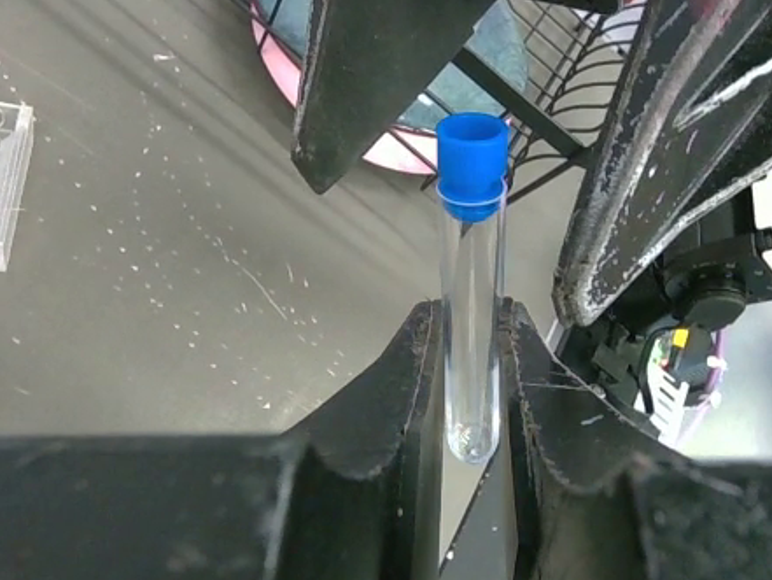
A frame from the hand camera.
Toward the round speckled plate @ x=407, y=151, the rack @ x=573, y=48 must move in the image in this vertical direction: down.
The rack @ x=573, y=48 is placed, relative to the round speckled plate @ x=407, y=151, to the right in this shot.
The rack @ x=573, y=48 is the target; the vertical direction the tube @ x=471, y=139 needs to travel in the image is up.
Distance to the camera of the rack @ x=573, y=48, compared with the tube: farther.
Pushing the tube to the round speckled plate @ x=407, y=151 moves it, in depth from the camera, farther
